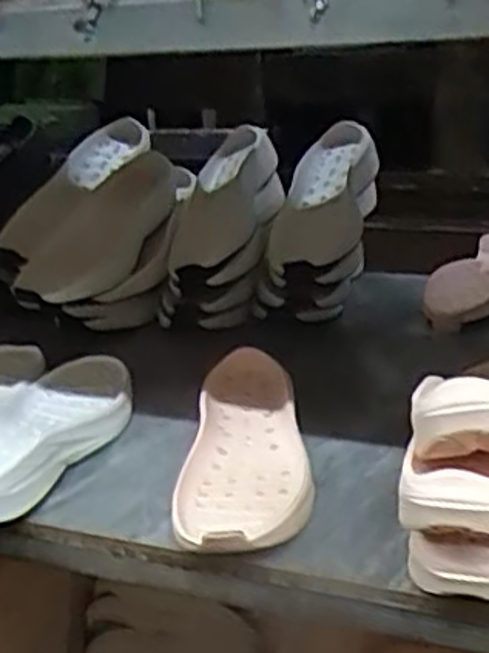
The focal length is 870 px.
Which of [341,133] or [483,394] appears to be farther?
[341,133]

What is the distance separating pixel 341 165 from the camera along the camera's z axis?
3.663ft

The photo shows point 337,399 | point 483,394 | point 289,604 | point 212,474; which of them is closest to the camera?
point 483,394

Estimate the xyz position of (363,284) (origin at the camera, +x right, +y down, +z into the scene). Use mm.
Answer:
(161, -56, 1188)

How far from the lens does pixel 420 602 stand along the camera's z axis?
1.918 ft

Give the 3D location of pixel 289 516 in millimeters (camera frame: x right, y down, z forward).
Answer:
(33, 139, 638)

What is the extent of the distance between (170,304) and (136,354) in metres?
0.08

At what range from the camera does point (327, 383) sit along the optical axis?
1017 mm

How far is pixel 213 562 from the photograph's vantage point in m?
0.63

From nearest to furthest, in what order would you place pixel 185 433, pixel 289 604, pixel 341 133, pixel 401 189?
pixel 289 604 < pixel 185 433 < pixel 341 133 < pixel 401 189

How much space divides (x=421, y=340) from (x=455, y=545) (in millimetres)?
484

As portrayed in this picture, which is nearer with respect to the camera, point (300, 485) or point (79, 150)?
point (300, 485)

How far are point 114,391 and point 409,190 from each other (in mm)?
1775

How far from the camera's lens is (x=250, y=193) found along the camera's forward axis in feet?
3.64

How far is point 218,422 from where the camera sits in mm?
767

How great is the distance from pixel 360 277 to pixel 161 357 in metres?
0.33

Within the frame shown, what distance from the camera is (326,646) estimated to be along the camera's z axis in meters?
1.37

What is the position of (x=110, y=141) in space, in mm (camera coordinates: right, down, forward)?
(-195, -268, 1271)

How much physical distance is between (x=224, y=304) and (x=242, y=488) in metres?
0.37

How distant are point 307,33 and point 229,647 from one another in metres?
1.17

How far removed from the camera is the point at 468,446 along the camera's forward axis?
0.53 meters

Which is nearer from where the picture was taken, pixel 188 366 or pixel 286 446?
pixel 286 446

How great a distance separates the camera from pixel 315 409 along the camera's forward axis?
1017mm
